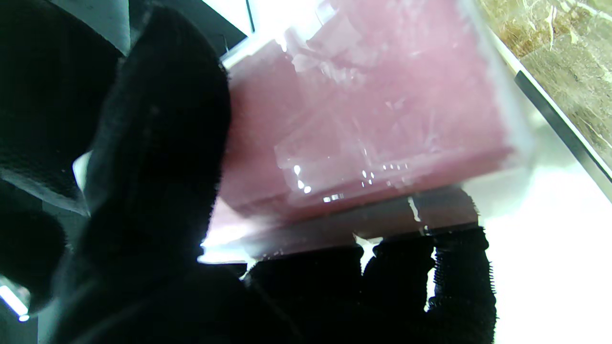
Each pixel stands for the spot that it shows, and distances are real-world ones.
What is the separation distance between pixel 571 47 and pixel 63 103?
0.46 metres

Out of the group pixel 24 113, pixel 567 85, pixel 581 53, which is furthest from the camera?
pixel 567 85

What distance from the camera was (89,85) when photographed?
0.14 meters

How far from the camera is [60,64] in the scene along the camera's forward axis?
0.421ft

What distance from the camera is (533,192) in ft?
1.49

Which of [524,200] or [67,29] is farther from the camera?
[524,200]

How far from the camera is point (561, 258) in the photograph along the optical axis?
414 millimetres

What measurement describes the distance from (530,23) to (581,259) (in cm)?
36.3

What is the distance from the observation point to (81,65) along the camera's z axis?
134mm

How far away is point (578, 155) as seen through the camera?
1.376ft

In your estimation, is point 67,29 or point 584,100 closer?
point 67,29

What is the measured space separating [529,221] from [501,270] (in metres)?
0.10

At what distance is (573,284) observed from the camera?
1.308ft

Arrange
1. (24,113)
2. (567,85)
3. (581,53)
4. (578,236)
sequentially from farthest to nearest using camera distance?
1. (578,236)
2. (567,85)
3. (581,53)
4. (24,113)

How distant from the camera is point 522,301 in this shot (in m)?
0.43

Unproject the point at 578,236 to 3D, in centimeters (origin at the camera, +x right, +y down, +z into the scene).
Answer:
(42.7, 9.7, 40.7)

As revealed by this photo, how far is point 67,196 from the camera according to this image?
13.2 centimetres

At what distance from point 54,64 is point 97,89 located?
19 millimetres

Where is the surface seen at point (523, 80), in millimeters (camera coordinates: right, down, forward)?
(379, -171, 458)

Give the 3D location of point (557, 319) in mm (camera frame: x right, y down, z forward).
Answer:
(387, 224, 399)

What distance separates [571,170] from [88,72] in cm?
62.9

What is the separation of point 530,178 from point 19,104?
0.64 metres

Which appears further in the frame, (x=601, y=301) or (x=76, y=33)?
(x=601, y=301)
